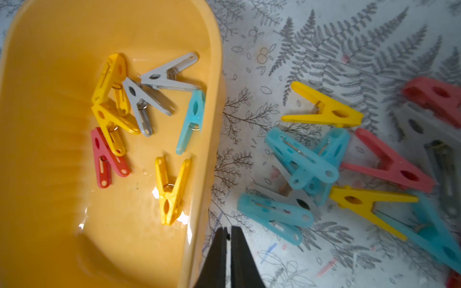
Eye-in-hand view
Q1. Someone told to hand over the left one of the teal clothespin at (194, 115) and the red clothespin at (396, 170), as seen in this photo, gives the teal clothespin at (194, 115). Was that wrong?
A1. no

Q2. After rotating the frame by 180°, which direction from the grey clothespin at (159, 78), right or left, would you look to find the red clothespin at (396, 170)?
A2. left

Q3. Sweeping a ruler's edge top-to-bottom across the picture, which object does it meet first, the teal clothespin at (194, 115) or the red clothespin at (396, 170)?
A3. the teal clothespin

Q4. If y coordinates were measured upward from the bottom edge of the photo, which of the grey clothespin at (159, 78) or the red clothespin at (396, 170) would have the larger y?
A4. the grey clothespin

